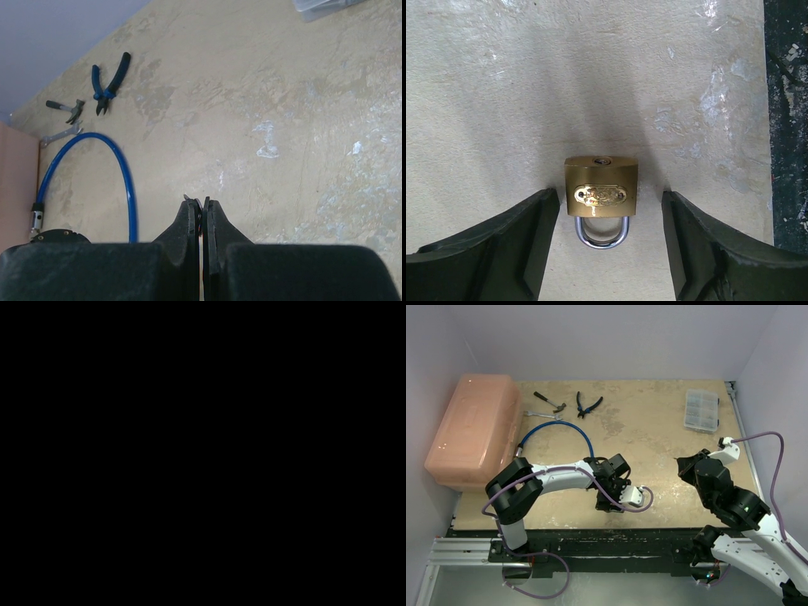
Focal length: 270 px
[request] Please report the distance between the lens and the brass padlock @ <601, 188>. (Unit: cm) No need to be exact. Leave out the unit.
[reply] 13
